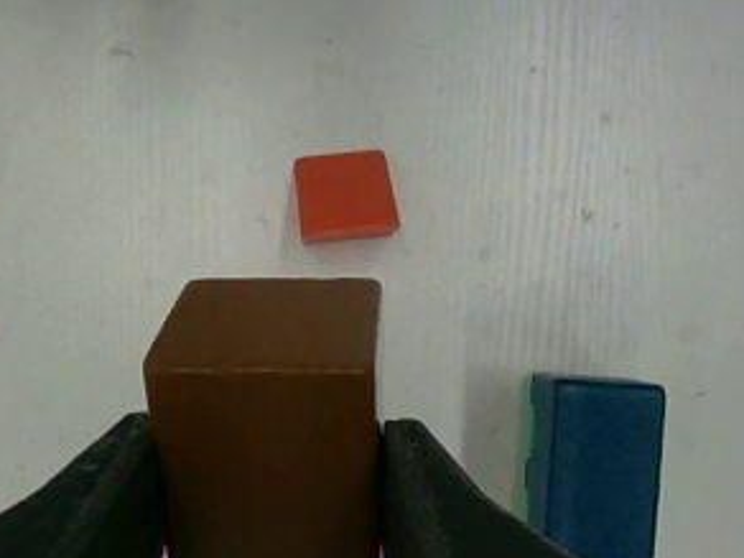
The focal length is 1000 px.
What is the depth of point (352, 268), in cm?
32.1
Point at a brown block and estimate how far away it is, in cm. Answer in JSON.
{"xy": [261, 365], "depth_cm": 12.5}
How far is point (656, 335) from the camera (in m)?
0.32
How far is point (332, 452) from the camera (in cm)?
12.9
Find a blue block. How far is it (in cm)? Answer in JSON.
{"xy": [594, 429], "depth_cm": 26.3}
